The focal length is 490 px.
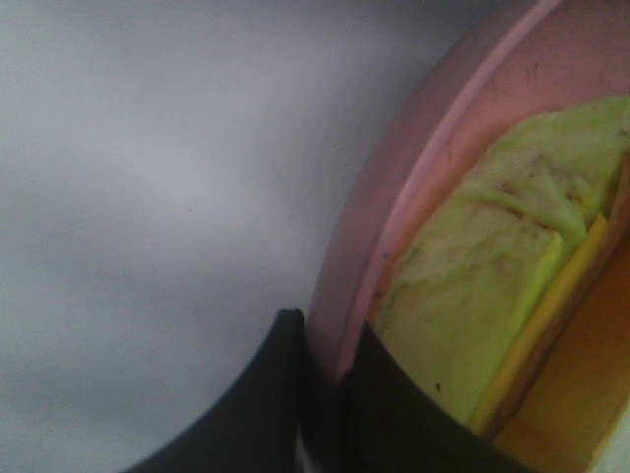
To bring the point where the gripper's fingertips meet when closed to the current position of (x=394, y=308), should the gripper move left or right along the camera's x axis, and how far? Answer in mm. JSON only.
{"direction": "right", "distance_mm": 19}

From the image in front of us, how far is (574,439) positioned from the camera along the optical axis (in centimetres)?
11.0

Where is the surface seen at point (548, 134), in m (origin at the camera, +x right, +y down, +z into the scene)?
(0.059, -0.021, 0.125)

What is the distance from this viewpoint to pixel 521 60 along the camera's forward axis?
11.9cm

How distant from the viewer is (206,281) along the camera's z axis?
23.0cm

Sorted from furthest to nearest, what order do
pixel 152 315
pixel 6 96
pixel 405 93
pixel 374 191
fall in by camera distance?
1. pixel 405 93
2. pixel 152 315
3. pixel 6 96
4. pixel 374 191

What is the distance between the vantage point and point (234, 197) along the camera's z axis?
22.4cm

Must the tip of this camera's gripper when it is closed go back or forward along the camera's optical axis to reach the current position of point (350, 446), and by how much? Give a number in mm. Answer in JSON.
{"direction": "back", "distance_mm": 39}

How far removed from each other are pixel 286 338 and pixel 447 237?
0.05 meters

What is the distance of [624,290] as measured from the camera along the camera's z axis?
119mm

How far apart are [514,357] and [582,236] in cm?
3.5

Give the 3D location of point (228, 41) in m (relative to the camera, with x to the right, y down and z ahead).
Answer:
(-0.036, -0.073, 0.205)

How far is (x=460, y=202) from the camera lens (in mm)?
122

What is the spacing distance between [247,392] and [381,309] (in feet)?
0.16

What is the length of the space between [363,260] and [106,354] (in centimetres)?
17.5

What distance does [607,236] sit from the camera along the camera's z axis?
125 millimetres

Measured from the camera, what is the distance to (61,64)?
0.604ft

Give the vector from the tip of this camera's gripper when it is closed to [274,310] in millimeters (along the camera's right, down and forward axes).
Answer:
(-21, 16, 128)

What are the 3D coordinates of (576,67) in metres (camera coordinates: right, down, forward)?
(0.067, -0.038, 0.128)

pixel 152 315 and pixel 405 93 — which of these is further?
pixel 405 93

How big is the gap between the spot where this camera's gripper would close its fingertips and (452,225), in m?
0.04

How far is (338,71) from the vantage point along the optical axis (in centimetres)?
22.8

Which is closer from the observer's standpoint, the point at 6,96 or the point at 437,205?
the point at 437,205

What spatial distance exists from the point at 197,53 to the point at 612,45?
14.7cm

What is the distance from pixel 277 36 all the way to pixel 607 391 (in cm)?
17.5

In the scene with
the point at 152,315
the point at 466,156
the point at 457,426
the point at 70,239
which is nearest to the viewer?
the point at 457,426
